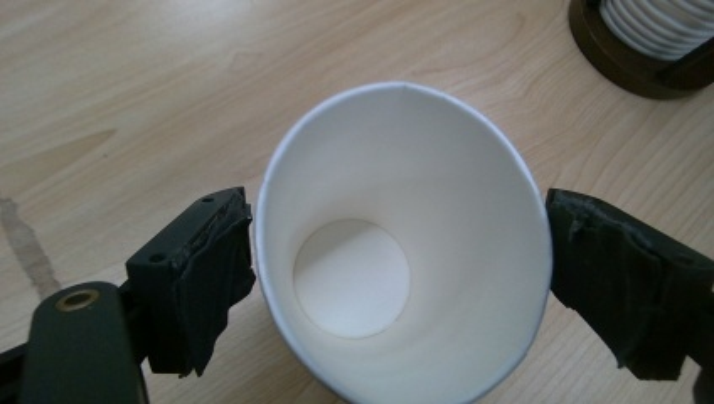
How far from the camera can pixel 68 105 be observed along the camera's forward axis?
0.572 feet

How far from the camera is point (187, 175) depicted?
172 millimetres

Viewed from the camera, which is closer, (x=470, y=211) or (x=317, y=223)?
(x=470, y=211)

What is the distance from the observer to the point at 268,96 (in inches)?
7.59

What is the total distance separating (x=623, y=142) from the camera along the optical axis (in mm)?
221

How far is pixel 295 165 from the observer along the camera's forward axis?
86 millimetres

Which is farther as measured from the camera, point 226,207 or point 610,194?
point 610,194

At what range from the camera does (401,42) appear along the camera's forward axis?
219 mm

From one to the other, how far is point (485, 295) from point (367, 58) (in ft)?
0.539

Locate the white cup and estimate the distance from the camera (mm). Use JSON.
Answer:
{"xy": [404, 253], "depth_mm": 166}

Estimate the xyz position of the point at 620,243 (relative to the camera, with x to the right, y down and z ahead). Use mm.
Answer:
(51, 8, 70)

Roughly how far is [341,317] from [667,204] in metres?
0.201

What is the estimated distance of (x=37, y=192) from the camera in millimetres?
159

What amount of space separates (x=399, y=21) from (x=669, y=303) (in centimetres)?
20.9

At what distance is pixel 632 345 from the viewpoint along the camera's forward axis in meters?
0.068

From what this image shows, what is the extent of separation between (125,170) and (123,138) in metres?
0.017

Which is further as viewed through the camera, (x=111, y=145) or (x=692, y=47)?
(x=692, y=47)

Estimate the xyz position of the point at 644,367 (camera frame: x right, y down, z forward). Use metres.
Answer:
(0.053, 0.031, 0.067)
